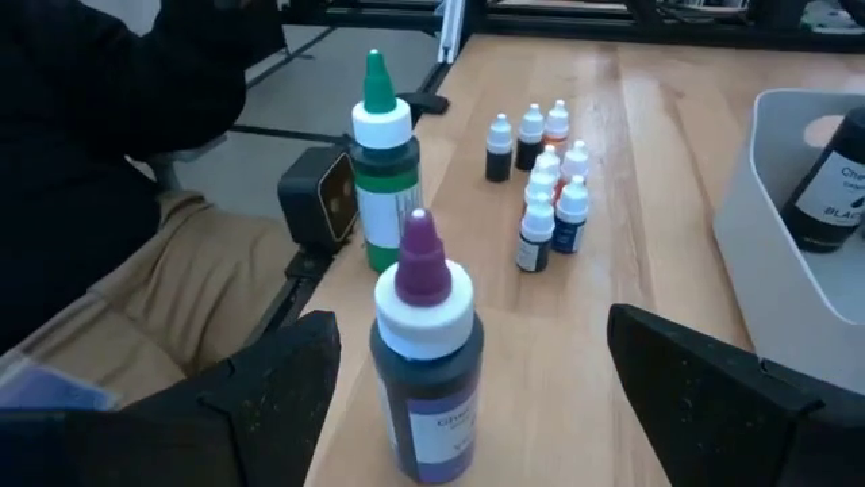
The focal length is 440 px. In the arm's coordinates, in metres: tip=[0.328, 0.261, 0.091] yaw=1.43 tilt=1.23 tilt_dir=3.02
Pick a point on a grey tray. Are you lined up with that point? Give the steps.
Grey tray: at (784, 244)
Going straight down, the gripper lands at: (478, 383)
Gap right in the image: about 0.137 m
Gap up in the image: about 0.073 m
Image right, in the arm's axes = (cos(yaw), sin(yaw)) = (cos(1.43), sin(1.43)) = (0.140, 0.990)
Image up, in the arm's axes = (-sin(yaw), cos(yaw)) = (-0.990, 0.140)
Move = gap right * image right + gap up * image up = 0.137 * (0.140, 0.990) + 0.073 * (-0.990, 0.140) = (-0.053, 0.146) m
Target = tip + move = (0.328, 0.261) + (-0.053, 0.146) = (0.275, 0.407) m
Distance to move = sqrt((-0.053)^2 + 0.146^2) = 0.155 m
Lined up (within 0.02 m)? 0.155 >= 0.02, so no
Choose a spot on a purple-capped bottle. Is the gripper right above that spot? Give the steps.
Purple-capped bottle: at (426, 355)
Going straight down, the gripper lands at: (478, 383)
Gap right in the image: about -0.013 m
Gap up in the image: about 0.002 m
Image right, in the arm's axes = (cos(yaw), sin(yaw)) = (cos(1.43), sin(1.43)) = (0.140, 0.990)
Image up, in the arm's axes = (-sin(yaw), cos(yaw)) = (-0.990, 0.140)
Move = gap right * image right + gap up * image up = -0.013 * (0.140, 0.990) + 0.002 * (-0.990, 0.140) = (-0.004, -0.013) m
Target = tip + move = (0.328, 0.261) + (-0.004, -0.013) = (0.324, 0.248) m
Distance to move = sqrt((-0.004)^2 + (-0.013)^2) = 0.014 m
Lined up (within 0.02 m)? 0.014 < 0.02, so yes
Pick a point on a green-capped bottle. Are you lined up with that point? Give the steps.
Green-capped bottle: at (385, 161)
Going straight down, the gripper lands at: (478, 383)
Gap right in the image: about -0.034 m
Gap up in the image: about 0.114 m
Image right, in the arm's axes = (cos(yaw), sin(yaw)) = (cos(1.43), sin(1.43)) = (0.140, 0.990)
Image up, in the arm's axes = (-sin(yaw), cos(yaw)) = (-0.990, 0.140)
Move = gap right * image right + gap up * image up = -0.034 * (0.140, 0.990) + 0.114 * (-0.990, 0.140) = (-0.118, -0.018) m
Target = tip + move = (0.328, 0.261) + (-0.118, -0.018) = (0.210, 0.243) m
Distance to move = sqrt((-0.118)^2 + (-0.018)^2) = 0.119 m
Lined up (within 0.02 m)? 0.119 >= 0.02, so no
